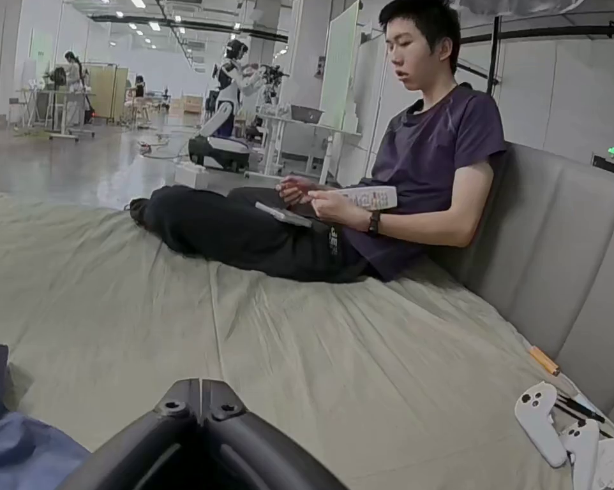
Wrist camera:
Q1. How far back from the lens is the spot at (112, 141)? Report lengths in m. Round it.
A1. 4.73 m

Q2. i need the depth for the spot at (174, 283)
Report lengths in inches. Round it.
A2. 23 in

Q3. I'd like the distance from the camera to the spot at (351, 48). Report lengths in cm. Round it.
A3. 365 cm

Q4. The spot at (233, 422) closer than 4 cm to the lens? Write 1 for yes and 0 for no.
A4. 0

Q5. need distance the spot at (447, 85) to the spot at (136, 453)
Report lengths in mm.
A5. 942 mm

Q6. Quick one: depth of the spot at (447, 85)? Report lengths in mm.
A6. 808 mm

